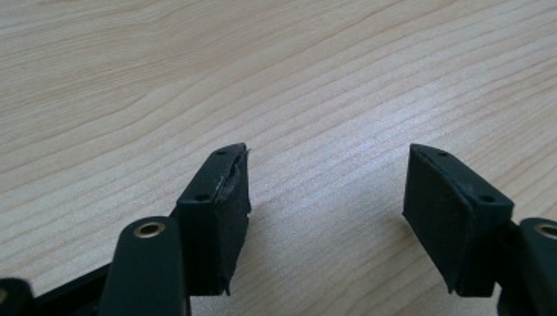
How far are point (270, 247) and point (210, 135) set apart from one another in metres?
0.051

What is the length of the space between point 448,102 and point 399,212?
5.6 centimetres

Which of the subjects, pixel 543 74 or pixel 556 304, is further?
pixel 543 74

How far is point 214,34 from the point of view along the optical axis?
6.44 inches

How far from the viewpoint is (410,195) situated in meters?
0.094

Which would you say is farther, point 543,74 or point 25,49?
point 25,49

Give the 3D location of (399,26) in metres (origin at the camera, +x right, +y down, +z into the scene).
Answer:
(0.060, -0.065, 0.160)

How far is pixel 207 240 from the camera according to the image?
0.070 meters

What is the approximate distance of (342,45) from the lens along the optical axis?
0.155 meters

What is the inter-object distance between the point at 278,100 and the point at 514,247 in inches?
3.87

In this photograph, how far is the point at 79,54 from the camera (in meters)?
0.162

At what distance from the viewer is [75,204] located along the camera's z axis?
0.120 metres

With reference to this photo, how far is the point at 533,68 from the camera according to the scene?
0.462ft

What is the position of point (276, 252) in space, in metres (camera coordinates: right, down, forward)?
(0.000, 0.030, 0.106)

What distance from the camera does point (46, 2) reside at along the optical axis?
0.186m

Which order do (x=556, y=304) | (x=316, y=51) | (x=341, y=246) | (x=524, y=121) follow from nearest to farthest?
(x=556, y=304) → (x=341, y=246) → (x=524, y=121) → (x=316, y=51)

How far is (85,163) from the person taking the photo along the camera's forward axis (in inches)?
5.07

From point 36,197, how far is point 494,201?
0.465 ft

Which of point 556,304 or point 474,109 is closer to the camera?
point 556,304

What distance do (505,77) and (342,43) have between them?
0.239ft

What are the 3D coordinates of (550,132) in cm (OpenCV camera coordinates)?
(10.5, -1.0, 12.3)

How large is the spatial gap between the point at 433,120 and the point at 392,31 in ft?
0.182

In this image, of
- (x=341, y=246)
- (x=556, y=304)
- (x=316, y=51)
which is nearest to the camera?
(x=556, y=304)
